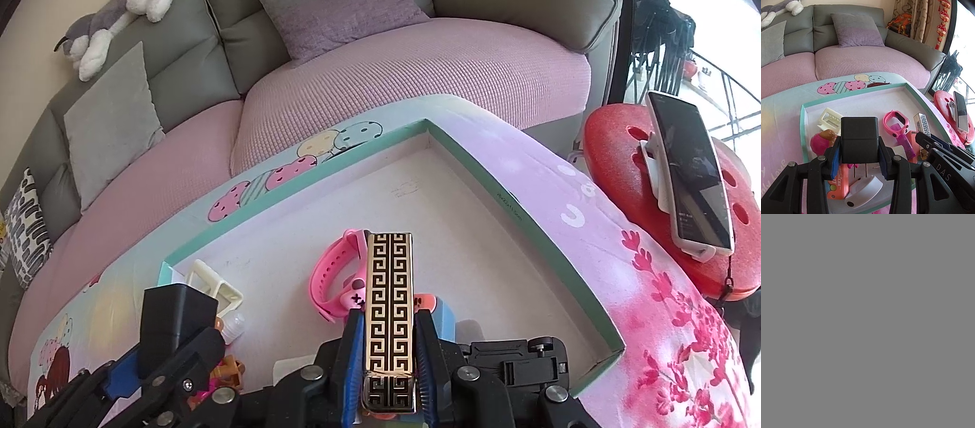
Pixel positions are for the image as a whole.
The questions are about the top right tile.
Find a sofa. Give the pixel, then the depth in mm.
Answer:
(858, 65), 432 mm

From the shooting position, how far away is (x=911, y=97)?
28.2 cm

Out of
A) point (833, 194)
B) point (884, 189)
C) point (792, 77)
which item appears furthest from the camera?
point (792, 77)

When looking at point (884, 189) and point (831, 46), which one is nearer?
point (884, 189)

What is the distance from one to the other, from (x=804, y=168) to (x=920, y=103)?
287 millimetres

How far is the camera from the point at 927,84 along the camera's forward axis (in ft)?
2.684

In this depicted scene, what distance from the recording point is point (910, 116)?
243mm

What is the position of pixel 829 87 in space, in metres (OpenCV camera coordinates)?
(-0.113, -0.058, 0.280)

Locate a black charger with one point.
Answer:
(859,134)

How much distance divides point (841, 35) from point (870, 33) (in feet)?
0.811

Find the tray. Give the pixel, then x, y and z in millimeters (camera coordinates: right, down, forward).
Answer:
[804, 125], at (-124, 34, 168)

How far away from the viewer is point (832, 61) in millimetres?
434

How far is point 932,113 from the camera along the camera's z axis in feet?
0.732

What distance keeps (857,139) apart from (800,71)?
17.53 inches

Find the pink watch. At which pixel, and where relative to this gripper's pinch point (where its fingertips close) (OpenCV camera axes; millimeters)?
[895,123], offset (74, -7, 93)

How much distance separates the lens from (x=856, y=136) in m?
0.099

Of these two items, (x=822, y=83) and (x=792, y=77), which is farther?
(x=792, y=77)

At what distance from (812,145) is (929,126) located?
0.860 ft

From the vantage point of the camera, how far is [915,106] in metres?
0.269

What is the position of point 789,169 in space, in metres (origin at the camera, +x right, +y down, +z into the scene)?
(-0.059, 0.047, 0.049)

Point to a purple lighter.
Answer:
(905, 141)

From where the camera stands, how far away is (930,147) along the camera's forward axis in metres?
0.108

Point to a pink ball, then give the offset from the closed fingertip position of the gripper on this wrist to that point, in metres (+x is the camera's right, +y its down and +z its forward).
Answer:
[819, 145], offset (-0.051, 0.007, -0.013)
